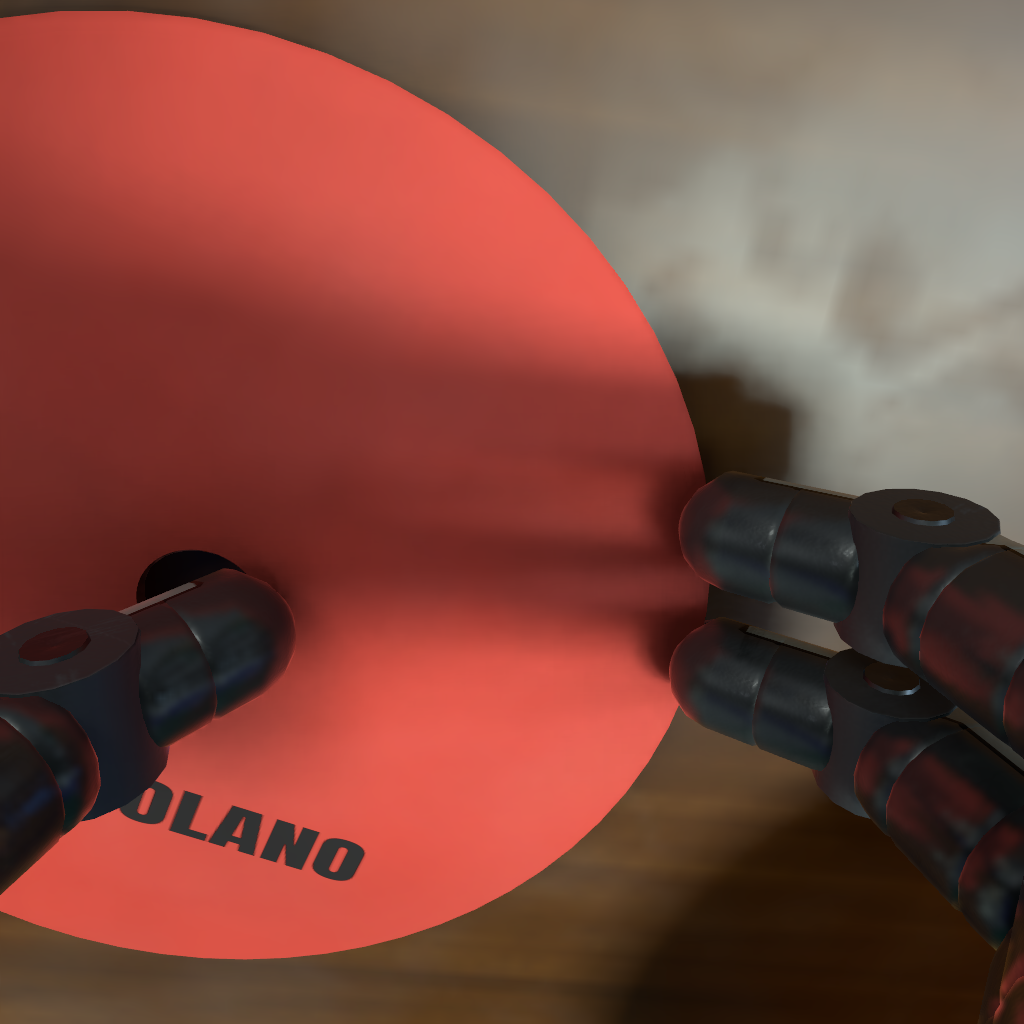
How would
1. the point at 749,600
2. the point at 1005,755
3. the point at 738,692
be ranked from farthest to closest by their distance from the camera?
the point at 749,600
the point at 738,692
the point at 1005,755

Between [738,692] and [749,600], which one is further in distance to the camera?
[749,600]

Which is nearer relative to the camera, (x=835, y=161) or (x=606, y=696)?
(x=835, y=161)

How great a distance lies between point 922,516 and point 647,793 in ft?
0.250

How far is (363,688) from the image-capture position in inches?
5.15

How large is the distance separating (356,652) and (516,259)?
0.062 meters

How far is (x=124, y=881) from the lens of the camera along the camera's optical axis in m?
0.145

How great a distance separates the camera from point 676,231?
0.112 metres

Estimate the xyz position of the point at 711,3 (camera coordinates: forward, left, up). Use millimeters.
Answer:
(101, -24, 60)

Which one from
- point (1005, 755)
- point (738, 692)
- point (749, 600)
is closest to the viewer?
point (1005, 755)

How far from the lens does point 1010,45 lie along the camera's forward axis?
104 mm

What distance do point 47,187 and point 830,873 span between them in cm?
16.7

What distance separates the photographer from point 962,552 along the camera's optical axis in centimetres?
9.0

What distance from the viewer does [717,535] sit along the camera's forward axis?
0.108 meters

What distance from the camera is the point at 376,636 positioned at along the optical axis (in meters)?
0.127

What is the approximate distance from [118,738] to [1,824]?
0.053 ft

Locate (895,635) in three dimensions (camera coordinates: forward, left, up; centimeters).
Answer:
(9.3, -4.2, -1.3)

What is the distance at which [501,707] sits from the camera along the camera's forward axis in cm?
13.3

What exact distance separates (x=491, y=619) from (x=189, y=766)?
55 mm

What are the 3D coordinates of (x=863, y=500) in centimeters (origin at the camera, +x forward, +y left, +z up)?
(10.3, -4.2, 0.1)

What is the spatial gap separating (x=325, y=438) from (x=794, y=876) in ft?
0.392

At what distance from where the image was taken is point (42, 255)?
103mm

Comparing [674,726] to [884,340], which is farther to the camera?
[674,726]
